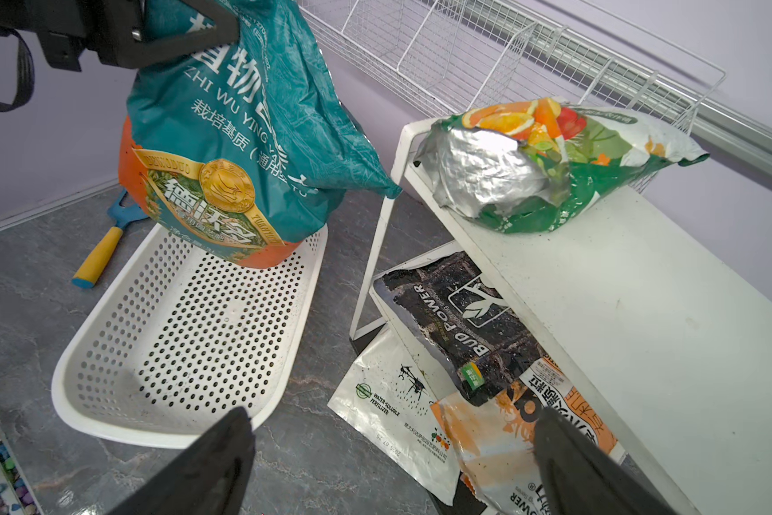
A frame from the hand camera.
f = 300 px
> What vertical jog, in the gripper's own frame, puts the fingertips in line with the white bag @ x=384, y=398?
Go 27.5 centimetres down.
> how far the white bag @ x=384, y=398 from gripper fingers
36.4 centimetres, roughly.
